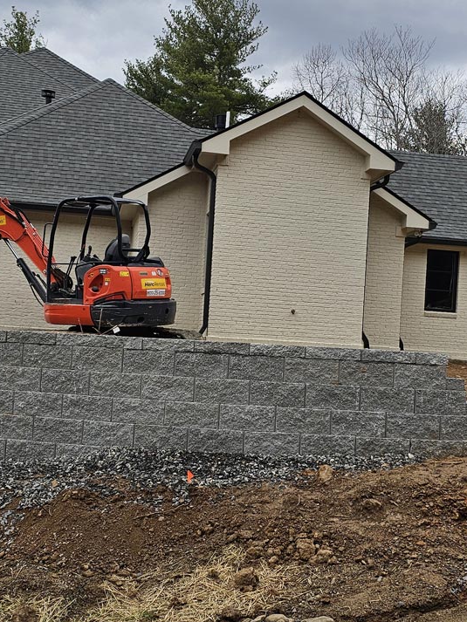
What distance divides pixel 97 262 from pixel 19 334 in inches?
114

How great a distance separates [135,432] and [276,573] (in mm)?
2812

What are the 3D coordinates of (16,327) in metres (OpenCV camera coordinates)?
(-4.01, 0.30, 16.65)

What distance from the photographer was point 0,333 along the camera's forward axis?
8.30 m

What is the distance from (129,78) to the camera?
38.2 m

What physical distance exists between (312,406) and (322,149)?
8.45 m

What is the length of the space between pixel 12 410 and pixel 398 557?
4.16 meters

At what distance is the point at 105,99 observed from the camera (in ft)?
66.0

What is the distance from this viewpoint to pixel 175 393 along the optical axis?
782 cm

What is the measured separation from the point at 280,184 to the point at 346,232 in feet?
4.61

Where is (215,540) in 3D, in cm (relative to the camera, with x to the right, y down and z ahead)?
(-12, 155, 604)

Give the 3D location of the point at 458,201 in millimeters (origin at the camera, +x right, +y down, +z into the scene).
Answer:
(5307, -2591, 20844)

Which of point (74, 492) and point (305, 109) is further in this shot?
point (305, 109)

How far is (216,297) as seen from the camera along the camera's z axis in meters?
15.2

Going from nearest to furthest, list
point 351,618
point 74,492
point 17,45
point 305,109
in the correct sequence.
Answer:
1. point 351,618
2. point 74,492
3. point 305,109
4. point 17,45

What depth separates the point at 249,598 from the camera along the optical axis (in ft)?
16.3

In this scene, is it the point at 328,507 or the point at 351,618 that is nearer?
the point at 351,618

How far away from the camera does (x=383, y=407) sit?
7611 mm

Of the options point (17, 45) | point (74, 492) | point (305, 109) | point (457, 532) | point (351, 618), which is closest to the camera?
point (351, 618)

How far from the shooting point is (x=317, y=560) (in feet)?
17.8

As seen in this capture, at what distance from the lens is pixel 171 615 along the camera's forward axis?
4.91 metres

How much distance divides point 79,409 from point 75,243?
922 centimetres

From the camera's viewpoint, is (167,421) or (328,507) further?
(167,421)
